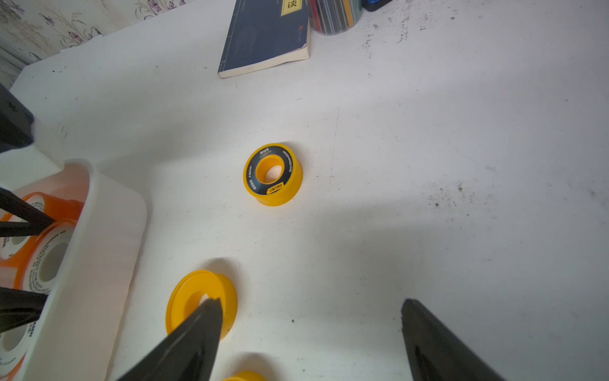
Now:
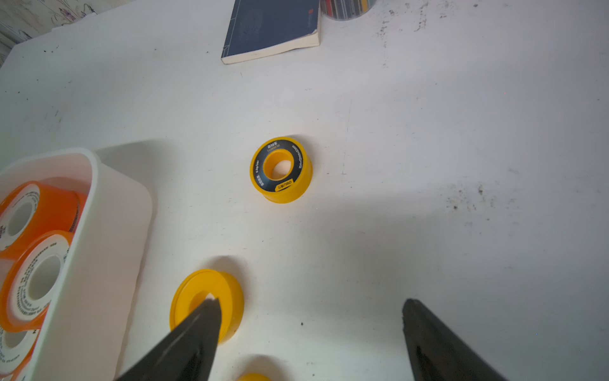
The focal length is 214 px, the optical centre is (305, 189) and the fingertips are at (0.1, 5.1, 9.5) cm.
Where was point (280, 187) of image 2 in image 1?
[272, 190]
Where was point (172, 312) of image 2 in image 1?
[168, 313]
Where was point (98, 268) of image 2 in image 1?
[94, 273]
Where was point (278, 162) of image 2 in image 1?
[270, 167]
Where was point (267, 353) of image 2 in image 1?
[259, 351]
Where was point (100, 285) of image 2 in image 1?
[95, 289]
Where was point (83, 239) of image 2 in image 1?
[79, 246]
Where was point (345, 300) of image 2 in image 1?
[337, 299]
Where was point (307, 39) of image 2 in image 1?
[297, 53]
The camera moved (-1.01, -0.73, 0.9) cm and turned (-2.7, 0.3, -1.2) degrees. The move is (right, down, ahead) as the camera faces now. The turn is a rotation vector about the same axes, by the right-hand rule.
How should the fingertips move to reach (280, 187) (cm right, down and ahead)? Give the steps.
Same point in image 1: (272, 190)
Lens distortion: small
With the camera's turn undone = (272, 190) rotated by (2.7, -0.3, 1.2) degrees = (271, 179)
Disparity in x = 271 - 280 = -9 px, too small to triangulate
Depth by eye ≈ 18.4 cm
Right of the camera = (x - centre x) × depth / focal length = (280 - 305) × 18.4 / 214 = -2.1 cm
Down from the camera = (y - centre y) × depth / focal length = (187 - 189) × 18.4 / 214 = -0.2 cm
From the fingertips = (right, down, depth) - fingertips = (-2.1, -0.2, 18.4) - (0.1, 5.1, 9.5) = (-2.2, -5.3, 8.9) cm
Between the fingers? no
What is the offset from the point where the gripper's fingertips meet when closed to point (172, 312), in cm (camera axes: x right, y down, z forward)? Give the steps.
Same point in image 1: (168, 313)
Lens distortion: small
With the camera's turn undone = (168, 313) rotated by (2.7, -0.3, 1.2) degrees = (167, 297)
Disparity in y = 297 - 312 = -15 px
Pixels from centre = 297 - 189 = 108 px
Depth = (focal length × move down - pixels from centre × move ahead) / disparity = (214 × (-0.73) - 108 × 0.9) / (-15) = (-156.22 - 97.2) / (-15) = -253.42 / (-15) = 16.9 cm
Right of the camera ≈ -10.6 cm
Down from the camera ≈ 9.1 cm
From the fingertips = (right, down, depth) - fingertips = (-10.6, 9.1, 16.9) - (0.1, 5.1, 9.5) = (-10.7, 4.0, 7.4) cm
Between the fingers? no
